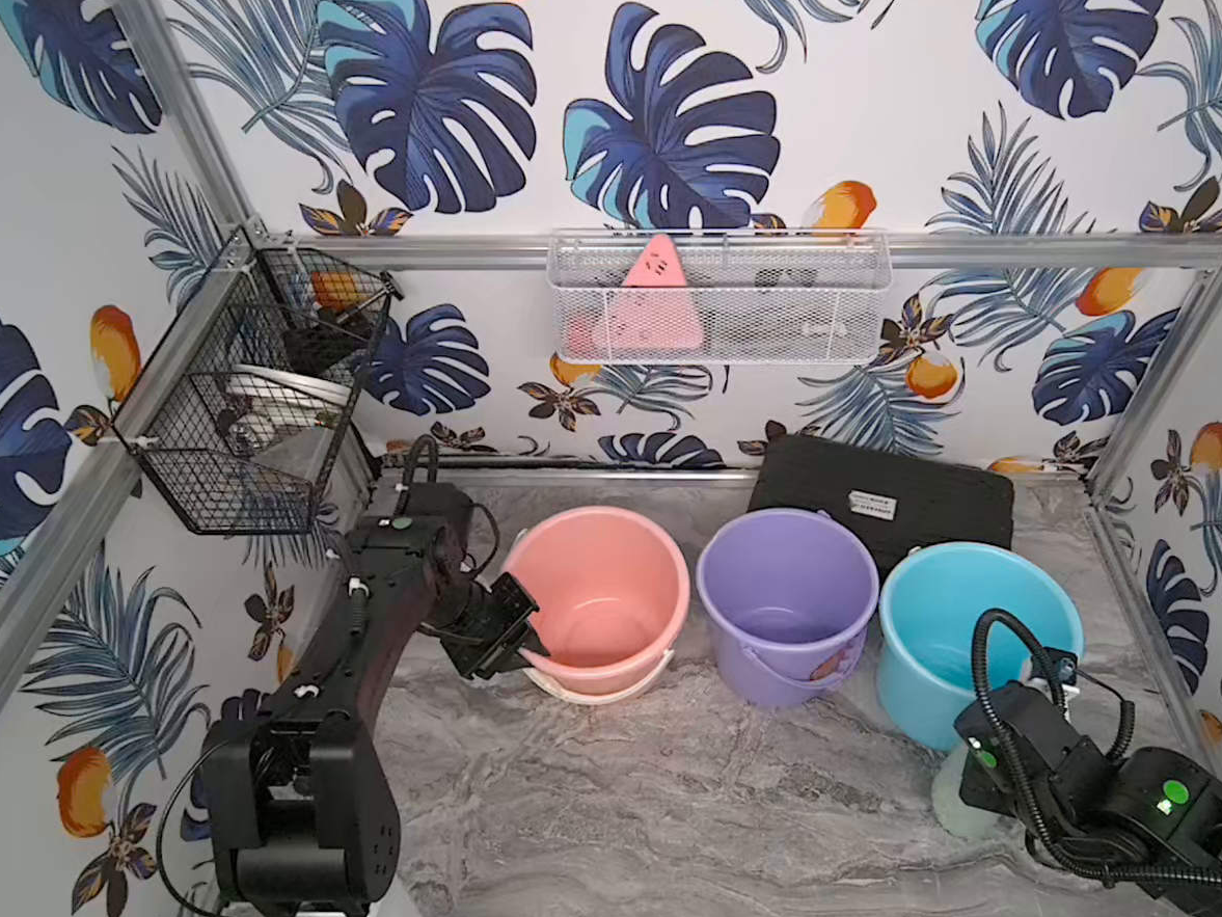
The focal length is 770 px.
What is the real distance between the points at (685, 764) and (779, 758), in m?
0.11
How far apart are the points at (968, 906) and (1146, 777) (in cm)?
40.4
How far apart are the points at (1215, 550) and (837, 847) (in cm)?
62.6
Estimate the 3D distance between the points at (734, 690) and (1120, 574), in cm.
63.2
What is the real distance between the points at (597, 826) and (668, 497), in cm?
53.2
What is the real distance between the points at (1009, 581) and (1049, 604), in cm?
5.0
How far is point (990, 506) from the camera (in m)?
1.11
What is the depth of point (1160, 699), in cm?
101.2
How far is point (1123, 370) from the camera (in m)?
1.12
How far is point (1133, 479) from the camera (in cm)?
120.9
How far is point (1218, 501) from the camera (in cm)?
99.7
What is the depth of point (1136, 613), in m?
1.11
